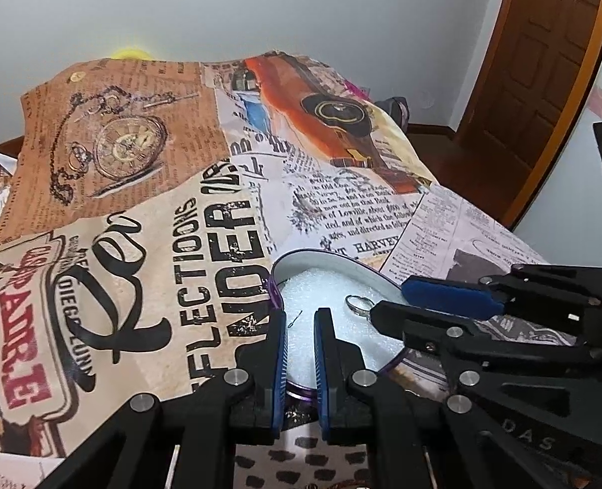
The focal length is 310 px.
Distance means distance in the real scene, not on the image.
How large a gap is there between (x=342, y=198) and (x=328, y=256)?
104mm

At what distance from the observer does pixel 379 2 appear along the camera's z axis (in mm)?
1151

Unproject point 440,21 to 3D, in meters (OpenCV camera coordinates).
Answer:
(0.814, -1.303, 1.304)

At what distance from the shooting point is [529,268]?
0.137 m

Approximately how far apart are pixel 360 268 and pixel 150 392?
15.2 cm

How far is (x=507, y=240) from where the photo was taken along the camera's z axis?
0.285 metres

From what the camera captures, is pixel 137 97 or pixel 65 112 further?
pixel 137 97

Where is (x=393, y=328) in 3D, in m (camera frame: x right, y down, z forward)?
(0.044, 0.040, 0.139)

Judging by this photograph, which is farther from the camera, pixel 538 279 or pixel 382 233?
pixel 382 233

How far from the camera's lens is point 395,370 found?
17.8cm

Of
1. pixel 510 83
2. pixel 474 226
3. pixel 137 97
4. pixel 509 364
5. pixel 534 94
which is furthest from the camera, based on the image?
pixel 510 83

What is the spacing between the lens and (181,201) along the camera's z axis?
272 mm

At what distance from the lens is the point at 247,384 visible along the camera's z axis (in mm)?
76

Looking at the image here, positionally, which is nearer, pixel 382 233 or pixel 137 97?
pixel 382 233

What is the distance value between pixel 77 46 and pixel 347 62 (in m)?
1.304

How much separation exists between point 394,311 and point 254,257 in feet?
0.414

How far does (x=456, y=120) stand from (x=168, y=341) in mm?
2316

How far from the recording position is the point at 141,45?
0.948m

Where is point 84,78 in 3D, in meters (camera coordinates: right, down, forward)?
(-0.399, -0.303, 0.398)

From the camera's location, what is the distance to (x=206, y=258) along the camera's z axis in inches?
8.59

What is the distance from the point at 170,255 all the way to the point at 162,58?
4.094ft

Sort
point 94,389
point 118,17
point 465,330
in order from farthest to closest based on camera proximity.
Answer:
point 118,17 > point 94,389 > point 465,330

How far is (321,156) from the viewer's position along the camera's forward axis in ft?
1.707
